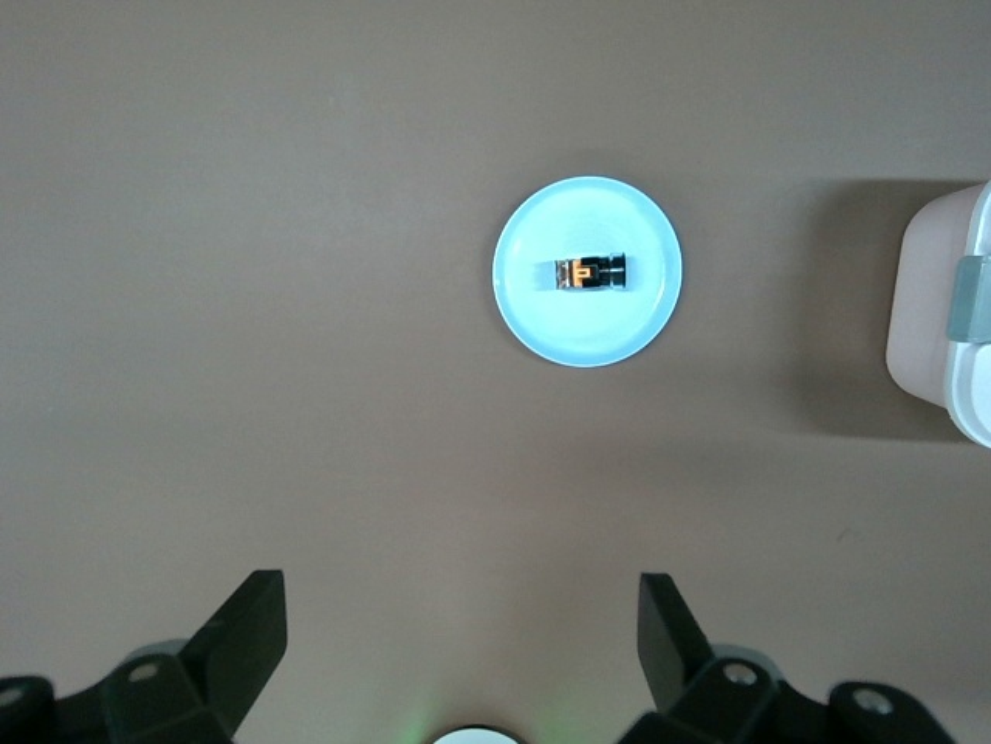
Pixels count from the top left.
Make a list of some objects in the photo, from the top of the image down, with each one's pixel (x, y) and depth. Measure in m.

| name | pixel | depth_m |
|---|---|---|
| light blue plate | [572, 217] | 0.594 |
| black and orange battery | [584, 273] | 0.570 |
| white plastic container | [943, 281] | 0.495 |

